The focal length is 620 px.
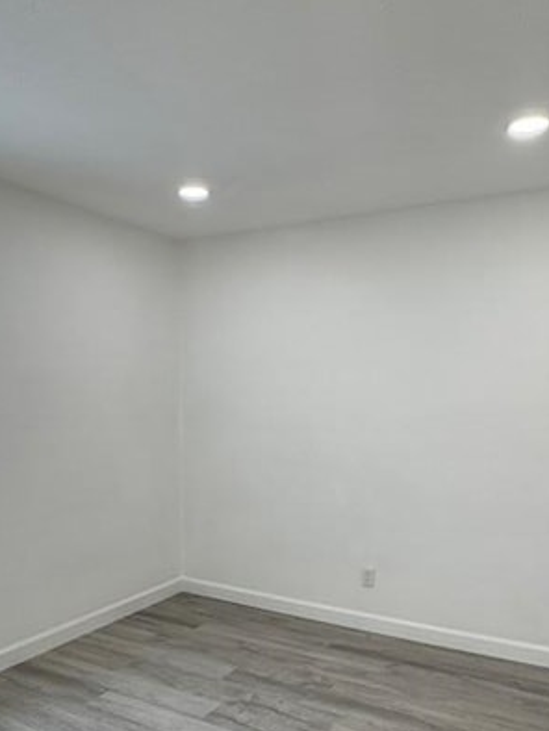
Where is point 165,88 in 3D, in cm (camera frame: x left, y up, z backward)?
(38, 89, -243)

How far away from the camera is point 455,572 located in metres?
3.54

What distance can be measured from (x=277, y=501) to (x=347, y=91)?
2.53 metres

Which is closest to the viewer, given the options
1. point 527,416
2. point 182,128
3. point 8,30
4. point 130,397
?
point 8,30

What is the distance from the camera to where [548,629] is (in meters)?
3.27

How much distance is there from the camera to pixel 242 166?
3.19 m

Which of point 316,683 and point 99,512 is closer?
point 316,683

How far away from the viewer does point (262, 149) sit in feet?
9.84

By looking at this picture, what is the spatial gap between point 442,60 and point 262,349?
228 centimetres

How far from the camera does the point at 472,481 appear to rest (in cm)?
354

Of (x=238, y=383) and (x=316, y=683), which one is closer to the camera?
(x=316, y=683)

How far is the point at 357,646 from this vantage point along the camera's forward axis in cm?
351

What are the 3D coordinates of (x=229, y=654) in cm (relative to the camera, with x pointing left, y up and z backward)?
(27, -171, -335)

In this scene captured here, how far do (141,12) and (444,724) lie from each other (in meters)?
2.91

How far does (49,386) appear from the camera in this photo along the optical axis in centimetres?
356

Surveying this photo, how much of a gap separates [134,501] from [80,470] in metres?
0.55

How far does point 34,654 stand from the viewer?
328 centimetres

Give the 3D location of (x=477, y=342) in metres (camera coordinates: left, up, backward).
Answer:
(-1.12, 0.06, -3.59)

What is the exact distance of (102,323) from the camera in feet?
13.0

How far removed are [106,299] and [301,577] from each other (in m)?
2.19

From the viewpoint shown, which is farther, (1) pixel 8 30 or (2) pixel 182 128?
(2) pixel 182 128

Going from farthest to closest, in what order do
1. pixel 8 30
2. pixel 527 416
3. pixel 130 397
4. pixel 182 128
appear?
1. pixel 130 397
2. pixel 527 416
3. pixel 182 128
4. pixel 8 30

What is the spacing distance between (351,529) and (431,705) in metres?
1.28
